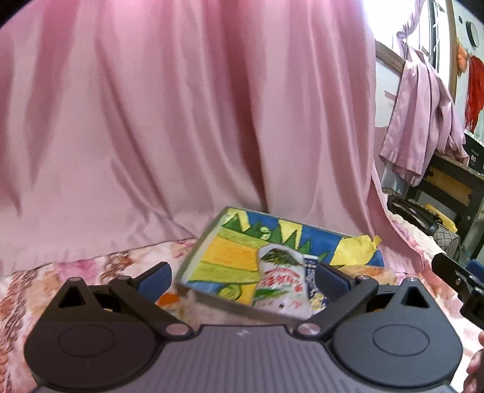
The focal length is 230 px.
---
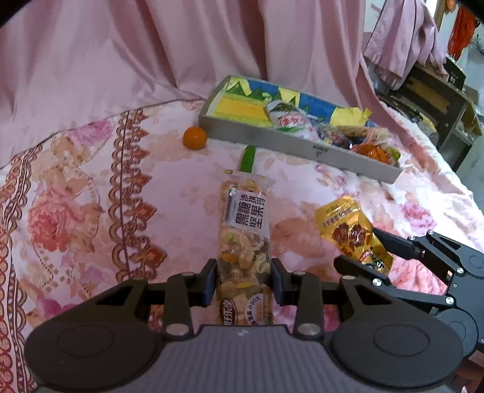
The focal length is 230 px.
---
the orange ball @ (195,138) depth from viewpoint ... 28.5 cm
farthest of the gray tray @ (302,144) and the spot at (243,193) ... The gray tray @ (302,144)
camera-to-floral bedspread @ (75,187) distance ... 20.2 cm
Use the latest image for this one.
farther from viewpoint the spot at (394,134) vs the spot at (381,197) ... The spot at (394,134)
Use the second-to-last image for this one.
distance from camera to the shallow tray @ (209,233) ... 42.2 cm
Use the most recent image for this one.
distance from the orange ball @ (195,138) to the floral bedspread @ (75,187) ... 16.7 cm
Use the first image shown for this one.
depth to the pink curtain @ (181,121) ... 38.6 cm
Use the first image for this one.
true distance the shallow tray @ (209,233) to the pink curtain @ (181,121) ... 21.9 cm
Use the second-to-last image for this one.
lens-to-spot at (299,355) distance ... 4.9 cm
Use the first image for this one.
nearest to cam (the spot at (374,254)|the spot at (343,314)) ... The spot at (343,314)
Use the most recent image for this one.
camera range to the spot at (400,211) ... 30.7 cm
